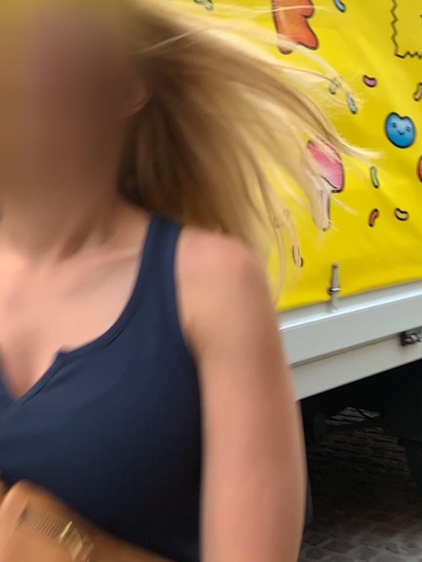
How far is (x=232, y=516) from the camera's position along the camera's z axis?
2.33 ft

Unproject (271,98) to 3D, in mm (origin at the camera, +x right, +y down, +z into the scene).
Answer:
(56, -170, 757)

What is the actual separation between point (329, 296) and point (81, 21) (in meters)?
1.79

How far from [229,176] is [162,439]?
10.0 inches

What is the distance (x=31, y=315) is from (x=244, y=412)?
21cm

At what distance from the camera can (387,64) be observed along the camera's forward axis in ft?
8.55

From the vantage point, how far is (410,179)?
8.90 feet

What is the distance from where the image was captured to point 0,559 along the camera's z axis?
2.26 feet

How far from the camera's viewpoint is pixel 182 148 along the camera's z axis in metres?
0.79

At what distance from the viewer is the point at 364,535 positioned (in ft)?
10.2

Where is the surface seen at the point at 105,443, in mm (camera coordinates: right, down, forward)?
(-86, 130, 686)

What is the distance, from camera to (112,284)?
74 centimetres

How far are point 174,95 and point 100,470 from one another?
0.34 meters

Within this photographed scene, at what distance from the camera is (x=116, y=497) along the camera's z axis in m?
0.70

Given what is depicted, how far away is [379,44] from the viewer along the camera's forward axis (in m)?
2.58

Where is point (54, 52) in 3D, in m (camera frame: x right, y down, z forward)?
(-0.14, -0.20, 0.72)
